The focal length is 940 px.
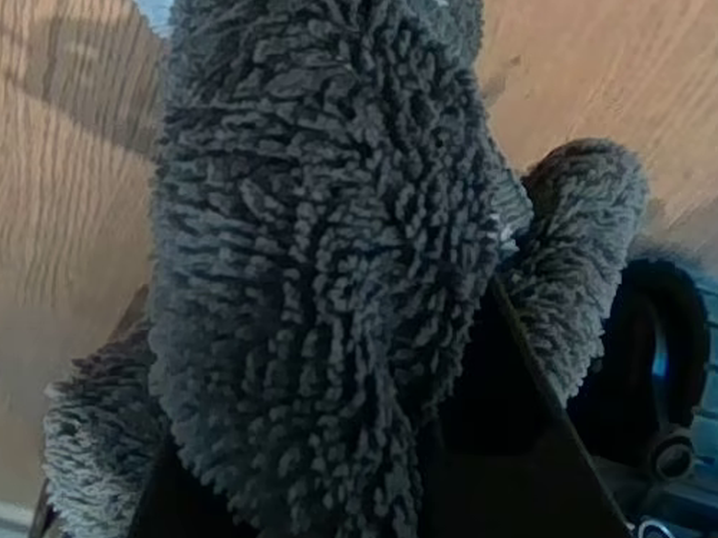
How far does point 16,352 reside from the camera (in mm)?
744

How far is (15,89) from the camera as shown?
51.1 cm

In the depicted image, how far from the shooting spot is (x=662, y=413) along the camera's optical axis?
1.657 feet

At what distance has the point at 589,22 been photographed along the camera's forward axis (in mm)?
457

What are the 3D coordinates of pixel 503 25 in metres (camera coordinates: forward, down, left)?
(0.461, -0.119, -0.069)

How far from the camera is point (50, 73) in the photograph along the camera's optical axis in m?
0.500

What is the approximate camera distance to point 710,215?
1.861 ft

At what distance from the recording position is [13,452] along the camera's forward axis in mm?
898

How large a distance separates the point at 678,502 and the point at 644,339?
108 millimetres

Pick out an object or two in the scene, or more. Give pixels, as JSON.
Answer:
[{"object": "cloth", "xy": [329, 159]}]

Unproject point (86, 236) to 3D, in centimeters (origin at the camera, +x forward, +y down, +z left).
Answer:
(61.8, -2.2, 18.4)

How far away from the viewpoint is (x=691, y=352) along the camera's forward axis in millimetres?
524
